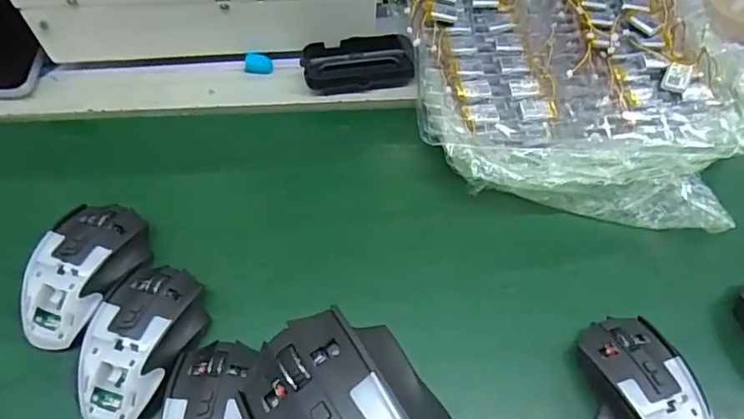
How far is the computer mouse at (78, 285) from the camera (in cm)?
40.0
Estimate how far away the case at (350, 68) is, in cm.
51.5
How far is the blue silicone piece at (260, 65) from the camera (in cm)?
52.2
